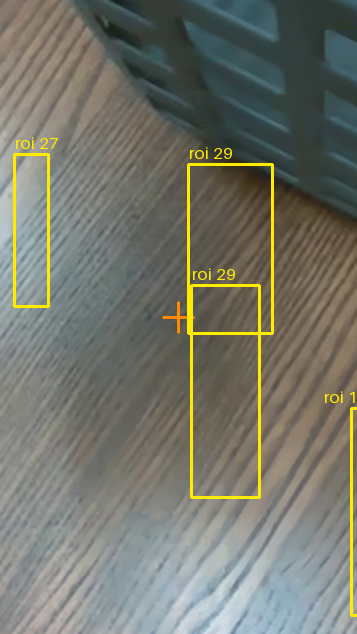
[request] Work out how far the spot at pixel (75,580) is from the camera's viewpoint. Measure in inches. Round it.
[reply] 10 inches
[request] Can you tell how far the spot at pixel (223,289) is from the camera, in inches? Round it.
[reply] 10 inches
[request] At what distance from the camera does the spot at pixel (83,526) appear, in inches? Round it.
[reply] 10 inches
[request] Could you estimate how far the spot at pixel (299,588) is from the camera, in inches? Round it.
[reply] 9 inches
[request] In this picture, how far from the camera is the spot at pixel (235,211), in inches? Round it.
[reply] 10 inches
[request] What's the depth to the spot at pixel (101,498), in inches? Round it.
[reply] 10 inches
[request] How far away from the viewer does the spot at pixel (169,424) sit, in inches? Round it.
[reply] 10 inches
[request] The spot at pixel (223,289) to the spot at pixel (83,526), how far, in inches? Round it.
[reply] 4 inches
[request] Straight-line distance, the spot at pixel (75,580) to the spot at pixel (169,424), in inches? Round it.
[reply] 3 inches
